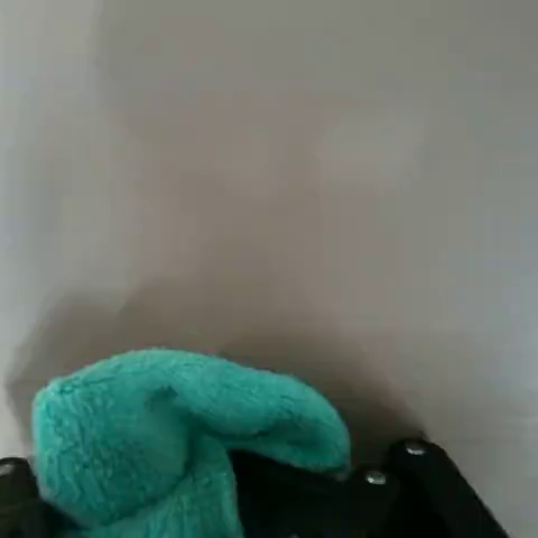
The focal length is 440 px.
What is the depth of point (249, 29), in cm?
9.8
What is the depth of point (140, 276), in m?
0.126
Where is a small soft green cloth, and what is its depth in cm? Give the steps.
Location: (137, 432)
Opposite edges: (35, 443), (349, 443)
Span in the image = 349 - 35 = 314 px
Physical span ~ 7.9 cm
Depth = focal length * physical span / span in the image = 440 * 7.9 / 314 = 11.1 cm
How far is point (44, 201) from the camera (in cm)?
12.0
